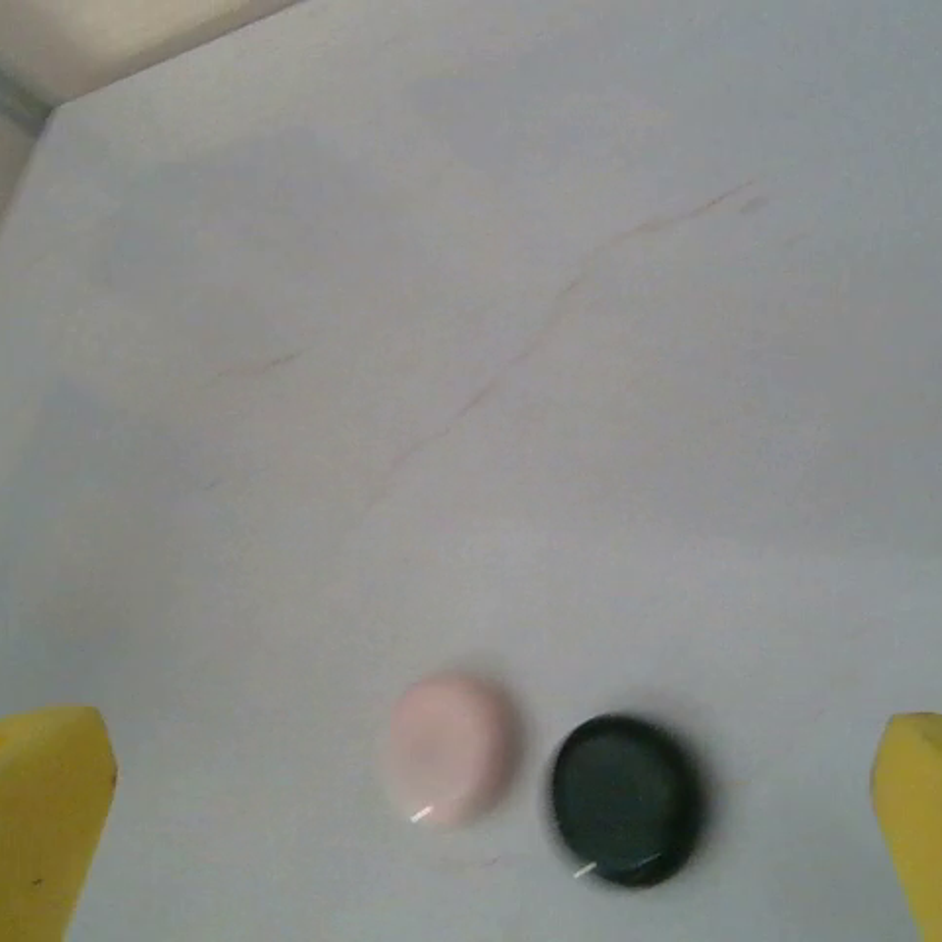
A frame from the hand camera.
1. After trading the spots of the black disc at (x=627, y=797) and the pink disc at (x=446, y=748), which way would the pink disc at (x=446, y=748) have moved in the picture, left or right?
Right
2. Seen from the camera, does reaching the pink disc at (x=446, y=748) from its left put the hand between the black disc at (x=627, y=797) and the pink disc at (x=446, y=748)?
No
